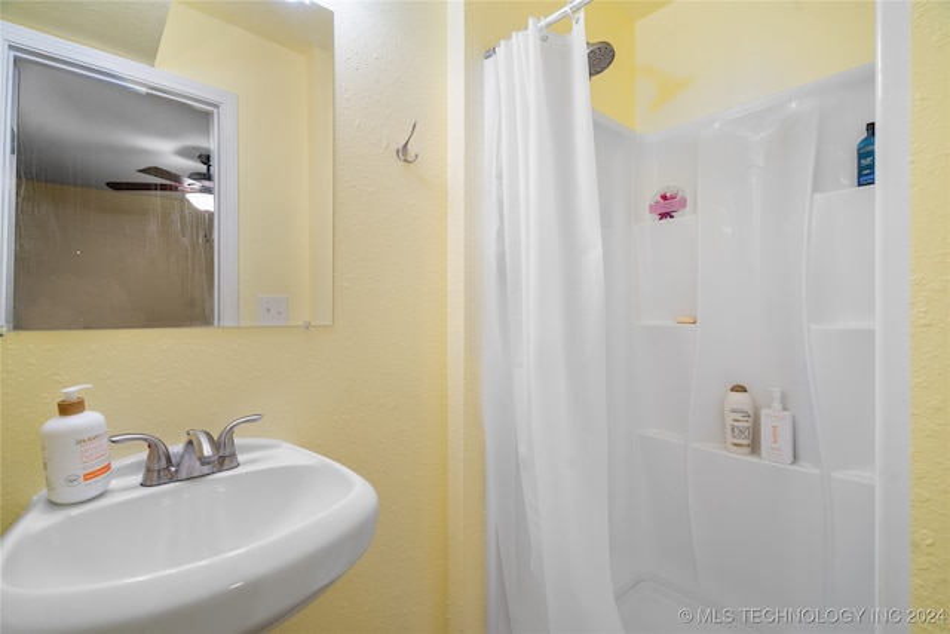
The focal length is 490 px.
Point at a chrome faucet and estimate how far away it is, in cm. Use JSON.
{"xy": [190, 453], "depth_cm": 89.0}
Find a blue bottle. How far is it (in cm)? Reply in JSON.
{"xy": [866, 158], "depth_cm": 133.9}
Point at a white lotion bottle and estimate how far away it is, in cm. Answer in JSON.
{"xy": [76, 450], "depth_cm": 75.9}
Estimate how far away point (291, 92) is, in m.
1.08
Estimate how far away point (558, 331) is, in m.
1.18
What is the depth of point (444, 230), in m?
1.35
